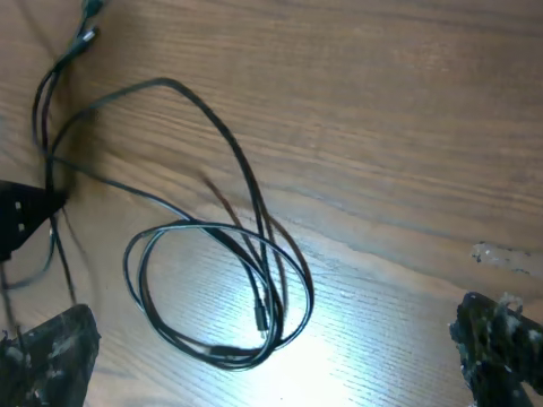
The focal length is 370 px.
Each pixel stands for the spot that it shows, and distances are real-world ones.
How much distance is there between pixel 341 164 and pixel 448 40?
0.115m

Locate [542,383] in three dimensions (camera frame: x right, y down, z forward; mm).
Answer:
(50, 33, 68)

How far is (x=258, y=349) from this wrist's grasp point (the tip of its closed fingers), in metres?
0.255

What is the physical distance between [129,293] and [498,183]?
345mm

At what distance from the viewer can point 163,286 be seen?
1.189ft

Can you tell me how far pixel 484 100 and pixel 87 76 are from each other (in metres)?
0.365

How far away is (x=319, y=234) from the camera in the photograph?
0.303m

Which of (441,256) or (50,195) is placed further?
(50,195)

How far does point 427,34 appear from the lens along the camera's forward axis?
0.863 ft

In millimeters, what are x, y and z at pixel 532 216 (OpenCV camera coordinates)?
(177, 9, 249)

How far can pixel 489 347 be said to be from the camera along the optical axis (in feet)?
0.271

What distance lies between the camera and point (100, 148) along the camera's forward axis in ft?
1.239

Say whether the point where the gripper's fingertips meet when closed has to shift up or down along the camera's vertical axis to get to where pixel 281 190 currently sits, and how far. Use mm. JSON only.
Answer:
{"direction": "up", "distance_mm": 45}

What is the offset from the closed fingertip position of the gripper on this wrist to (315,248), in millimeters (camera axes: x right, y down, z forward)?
(38, 3, 210)

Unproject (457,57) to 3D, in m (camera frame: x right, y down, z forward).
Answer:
(0.131, -0.103, 0.257)

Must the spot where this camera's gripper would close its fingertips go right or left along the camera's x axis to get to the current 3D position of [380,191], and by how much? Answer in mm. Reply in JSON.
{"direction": "right", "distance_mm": 85}

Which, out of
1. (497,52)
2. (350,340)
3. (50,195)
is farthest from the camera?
(50,195)

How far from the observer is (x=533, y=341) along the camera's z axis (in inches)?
2.78

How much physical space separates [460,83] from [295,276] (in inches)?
7.59

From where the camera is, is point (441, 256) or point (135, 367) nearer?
point (441, 256)

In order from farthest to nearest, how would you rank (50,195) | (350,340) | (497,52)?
(50,195)
(350,340)
(497,52)

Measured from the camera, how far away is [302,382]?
0.318m

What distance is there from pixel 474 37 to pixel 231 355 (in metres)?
0.324

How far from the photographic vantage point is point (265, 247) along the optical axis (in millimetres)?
320

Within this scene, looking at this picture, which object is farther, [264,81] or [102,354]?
[102,354]

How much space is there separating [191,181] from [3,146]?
26.6 cm

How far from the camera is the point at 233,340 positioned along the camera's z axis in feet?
1.112
